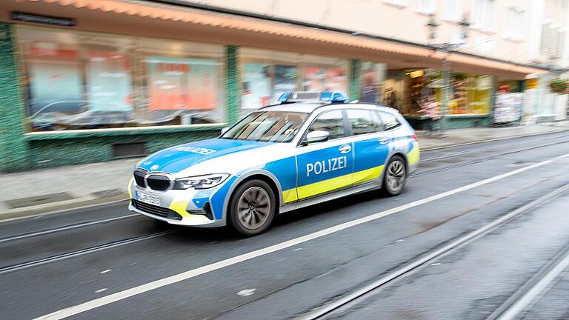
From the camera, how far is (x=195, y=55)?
41.3 ft

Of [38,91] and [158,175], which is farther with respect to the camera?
[38,91]

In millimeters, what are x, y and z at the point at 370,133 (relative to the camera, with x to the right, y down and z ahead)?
(1386, -426, 6816)

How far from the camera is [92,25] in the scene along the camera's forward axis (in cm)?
1025

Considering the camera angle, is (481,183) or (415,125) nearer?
(481,183)

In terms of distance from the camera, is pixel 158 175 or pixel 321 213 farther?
pixel 321 213

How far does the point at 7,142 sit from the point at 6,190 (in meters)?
2.13

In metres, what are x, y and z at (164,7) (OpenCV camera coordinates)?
(-2.89, -3.67, 10.16)

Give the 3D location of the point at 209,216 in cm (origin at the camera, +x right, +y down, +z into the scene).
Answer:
(-85, 64, 477)

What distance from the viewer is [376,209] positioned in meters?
6.52

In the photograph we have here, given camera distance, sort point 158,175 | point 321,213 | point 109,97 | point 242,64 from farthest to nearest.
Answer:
1. point 242,64
2. point 109,97
3. point 321,213
4. point 158,175

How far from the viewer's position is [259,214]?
5227 mm

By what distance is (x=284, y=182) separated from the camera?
5.38m

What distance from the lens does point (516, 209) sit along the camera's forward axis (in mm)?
6523

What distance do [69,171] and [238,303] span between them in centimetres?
770

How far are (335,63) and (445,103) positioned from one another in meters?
9.18

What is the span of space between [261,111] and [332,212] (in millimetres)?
1996

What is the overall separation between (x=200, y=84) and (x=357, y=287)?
10231 mm

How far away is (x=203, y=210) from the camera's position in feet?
15.5

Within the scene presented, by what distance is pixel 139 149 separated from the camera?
38.3ft

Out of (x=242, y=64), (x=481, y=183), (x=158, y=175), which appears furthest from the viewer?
(x=242, y=64)

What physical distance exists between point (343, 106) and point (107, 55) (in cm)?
727

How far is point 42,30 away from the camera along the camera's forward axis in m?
9.77
